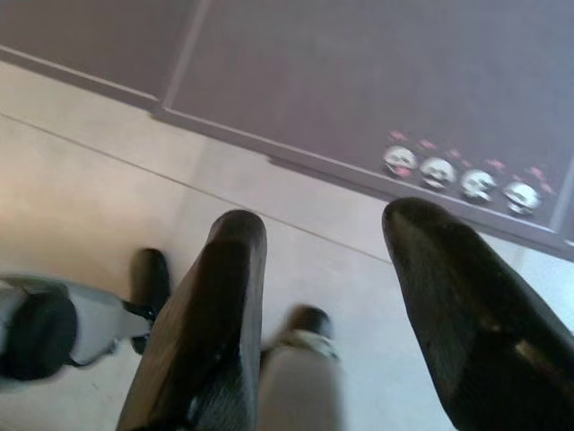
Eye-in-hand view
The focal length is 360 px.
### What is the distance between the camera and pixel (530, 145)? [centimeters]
around 57.7 cm

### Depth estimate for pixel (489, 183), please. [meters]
around 0.583 m

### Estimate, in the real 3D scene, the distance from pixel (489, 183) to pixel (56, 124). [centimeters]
around 81.7 cm

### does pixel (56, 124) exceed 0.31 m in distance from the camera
yes

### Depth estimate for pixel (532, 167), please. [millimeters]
around 576 mm

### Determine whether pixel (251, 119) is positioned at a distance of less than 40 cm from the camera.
no

